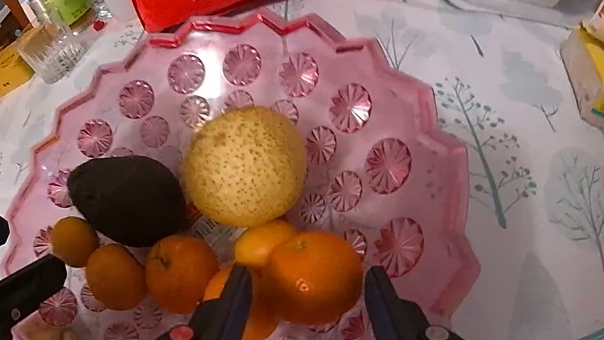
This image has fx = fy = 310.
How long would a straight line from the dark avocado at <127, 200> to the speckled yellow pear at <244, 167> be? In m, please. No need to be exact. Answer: 0.07
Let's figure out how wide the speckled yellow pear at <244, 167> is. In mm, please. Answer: 65
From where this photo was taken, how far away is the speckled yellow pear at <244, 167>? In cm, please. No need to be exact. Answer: 14
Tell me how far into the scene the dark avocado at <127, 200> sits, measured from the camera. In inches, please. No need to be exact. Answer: 6
